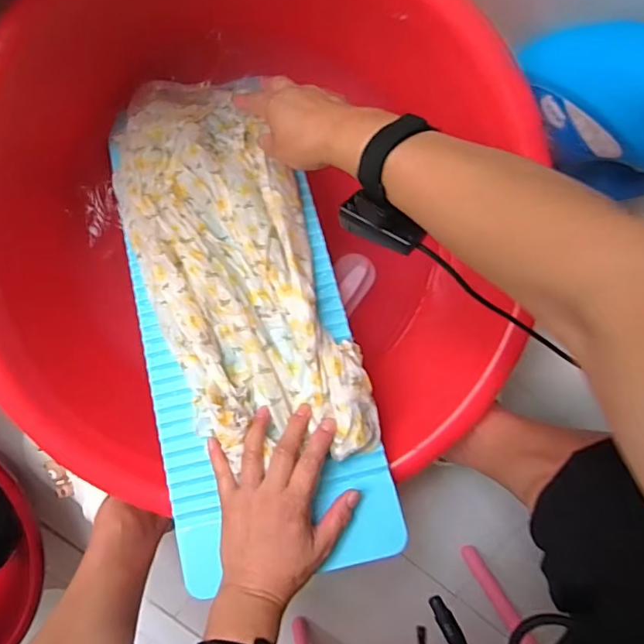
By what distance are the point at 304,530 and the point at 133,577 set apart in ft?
0.751

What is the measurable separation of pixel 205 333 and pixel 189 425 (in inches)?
3.93

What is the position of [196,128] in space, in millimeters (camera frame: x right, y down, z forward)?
(-145, -223, 539)

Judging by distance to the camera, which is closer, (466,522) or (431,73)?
(431,73)

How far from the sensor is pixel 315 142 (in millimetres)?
416

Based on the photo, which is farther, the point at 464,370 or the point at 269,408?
the point at 464,370

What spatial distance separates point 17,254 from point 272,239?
281mm

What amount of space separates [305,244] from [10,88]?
1.119 ft

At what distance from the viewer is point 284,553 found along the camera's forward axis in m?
0.455

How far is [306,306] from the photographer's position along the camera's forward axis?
20.33 inches

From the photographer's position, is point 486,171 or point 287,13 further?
point 287,13

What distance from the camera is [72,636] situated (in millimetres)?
441

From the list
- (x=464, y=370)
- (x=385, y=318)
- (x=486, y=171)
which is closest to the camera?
(x=486, y=171)

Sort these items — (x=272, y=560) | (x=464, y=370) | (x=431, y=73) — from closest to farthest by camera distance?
1. (x=272, y=560)
2. (x=431, y=73)
3. (x=464, y=370)

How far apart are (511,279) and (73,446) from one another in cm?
44.6

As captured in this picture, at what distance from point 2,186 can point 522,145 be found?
533 millimetres

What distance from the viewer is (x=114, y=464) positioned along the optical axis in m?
0.522

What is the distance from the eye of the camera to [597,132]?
0.499m

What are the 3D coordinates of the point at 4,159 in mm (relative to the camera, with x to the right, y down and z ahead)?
(-332, -170, 463)

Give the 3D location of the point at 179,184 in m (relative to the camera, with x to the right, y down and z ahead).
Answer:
(-0.164, -0.156, 0.535)

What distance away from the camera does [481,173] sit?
1.053 feet

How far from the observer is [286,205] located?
0.548 metres

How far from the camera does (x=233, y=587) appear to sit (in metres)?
0.447
